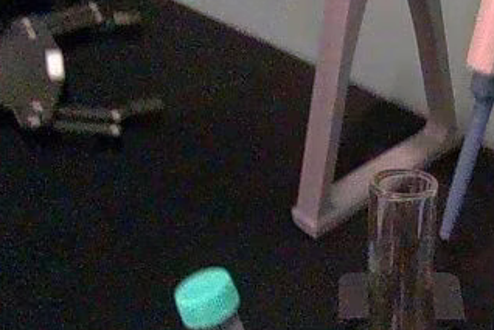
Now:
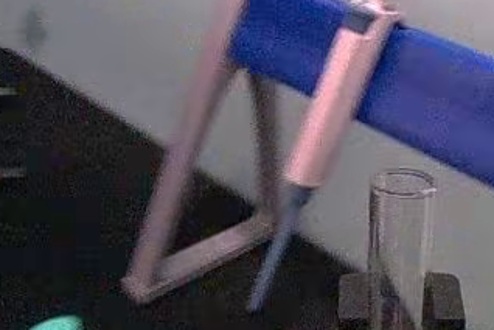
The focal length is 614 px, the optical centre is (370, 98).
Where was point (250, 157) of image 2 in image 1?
[410, 63]
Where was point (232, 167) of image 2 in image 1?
[392, 75]
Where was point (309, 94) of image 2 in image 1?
out of view
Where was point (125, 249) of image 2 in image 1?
[288, 179]
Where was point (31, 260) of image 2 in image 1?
[194, 199]
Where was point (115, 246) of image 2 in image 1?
[278, 176]
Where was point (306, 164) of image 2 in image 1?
out of view
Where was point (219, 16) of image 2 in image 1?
out of view
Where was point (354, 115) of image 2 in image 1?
out of view
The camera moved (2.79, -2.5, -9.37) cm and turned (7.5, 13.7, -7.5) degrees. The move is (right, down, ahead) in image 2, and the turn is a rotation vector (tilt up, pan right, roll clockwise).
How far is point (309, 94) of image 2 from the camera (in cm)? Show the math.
In image 1: out of view, so can't triangulate
Depth by eye ≈ 41.7 cm
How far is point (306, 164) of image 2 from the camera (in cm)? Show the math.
In image 1: out of view, so can't triangulate
Depth by eye ≈ 37.9 cm
